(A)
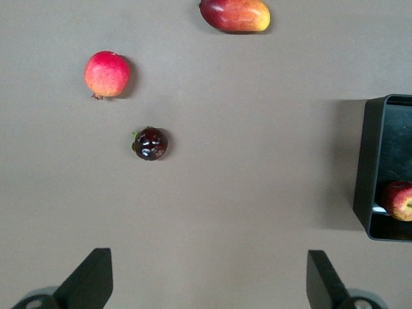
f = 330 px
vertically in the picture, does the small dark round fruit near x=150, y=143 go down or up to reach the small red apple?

Down.

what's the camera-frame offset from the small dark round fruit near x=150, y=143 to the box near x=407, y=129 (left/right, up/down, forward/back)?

47.3 centimetres right, 2.6 centimetres up, 3.0 centimetres forward.

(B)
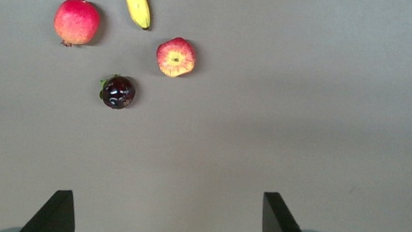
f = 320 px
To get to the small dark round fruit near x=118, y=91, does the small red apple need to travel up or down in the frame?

Down.

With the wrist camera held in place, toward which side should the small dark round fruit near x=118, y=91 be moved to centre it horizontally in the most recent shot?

Right.

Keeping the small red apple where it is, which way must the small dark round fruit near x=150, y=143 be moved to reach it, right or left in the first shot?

Right.

